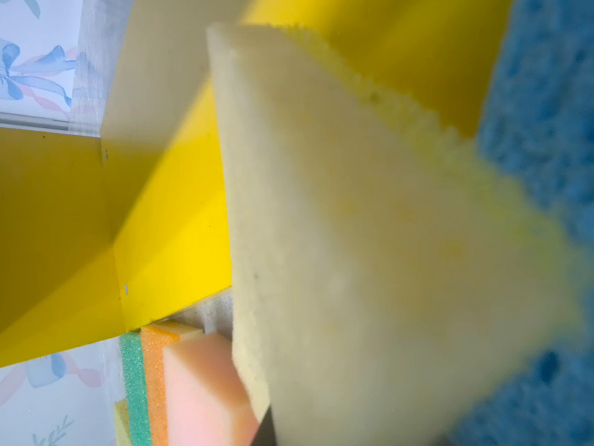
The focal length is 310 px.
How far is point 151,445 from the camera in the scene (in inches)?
9.36

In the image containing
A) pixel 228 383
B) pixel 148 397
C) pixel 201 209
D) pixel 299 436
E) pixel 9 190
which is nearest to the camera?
pixel 299 436

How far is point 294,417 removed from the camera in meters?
0.073

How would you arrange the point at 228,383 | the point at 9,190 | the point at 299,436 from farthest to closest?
the point at 9,190
the point at 228,383
the point at 299,436

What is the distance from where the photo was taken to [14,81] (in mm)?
578

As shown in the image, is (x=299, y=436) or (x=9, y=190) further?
(x=9, y=190)

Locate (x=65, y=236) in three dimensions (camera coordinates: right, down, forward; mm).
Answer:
(-214, 12, 306)

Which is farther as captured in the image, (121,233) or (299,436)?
(121,233)

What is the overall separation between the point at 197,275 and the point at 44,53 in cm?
58.4

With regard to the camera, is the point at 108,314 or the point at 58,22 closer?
the point at 108,314

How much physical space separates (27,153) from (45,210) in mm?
50

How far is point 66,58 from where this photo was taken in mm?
559

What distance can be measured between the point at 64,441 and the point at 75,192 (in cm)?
47.1

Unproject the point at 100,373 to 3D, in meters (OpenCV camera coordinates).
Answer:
(-0.364, 0.265, 0.603)

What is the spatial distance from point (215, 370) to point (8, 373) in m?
0.609

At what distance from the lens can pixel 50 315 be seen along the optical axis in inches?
11.30

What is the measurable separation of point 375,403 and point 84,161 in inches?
14.29

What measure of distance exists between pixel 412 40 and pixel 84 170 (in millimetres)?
351

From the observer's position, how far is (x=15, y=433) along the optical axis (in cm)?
51.7

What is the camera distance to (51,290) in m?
0.291

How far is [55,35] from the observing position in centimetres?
51.8

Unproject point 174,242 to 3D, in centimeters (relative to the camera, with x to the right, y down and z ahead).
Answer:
(-7.3, 1.1, 19.3)

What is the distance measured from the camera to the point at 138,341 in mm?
250
